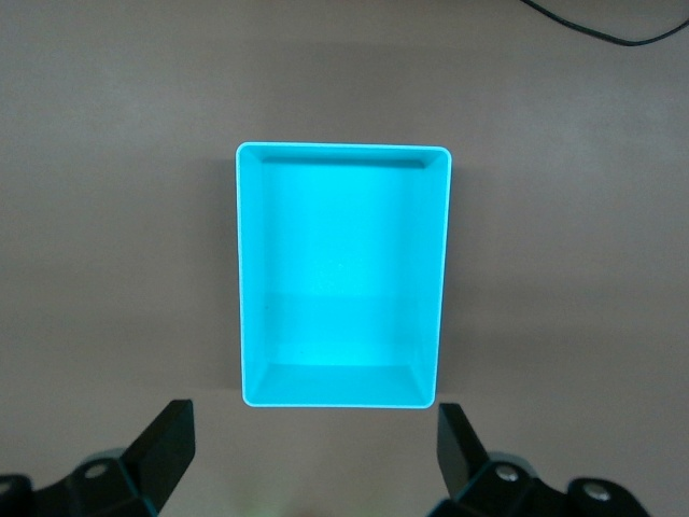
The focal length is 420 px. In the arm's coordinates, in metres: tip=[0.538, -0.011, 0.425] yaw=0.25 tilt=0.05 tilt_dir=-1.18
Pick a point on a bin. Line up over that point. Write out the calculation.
Bin: pixel (343, 149)
Spot straight below the gripper: (334, 253)
Error right in the picture: about 0.013 m
Error up in the picture: about 0.133 m
Picture right, in the arm's axes = (cos(yaw), sin(yaw)) = (cos(0.25), sin(0.25)) = (0.969, 0.247)
Picture up, in the arm's axes = (-sin(yaw), cos(yaw)) = (-0.247, 0.969)
Move = error right * picture right + error up * picture up = 0.013 * (0.969, 0.247) + 0.133 * (-0.247, 0.969) = (-0.020, 0.132) m
New position = tip + move = (0.538, -0.011) + (-0.020, 0.132) = (0.518, 0.121) m
Distance to move = sqrt((-0.020)^2 + 0.132^2) = 0.134 m
Already lined up (within 0.02 m)? 0.134 >= 0.02, so no
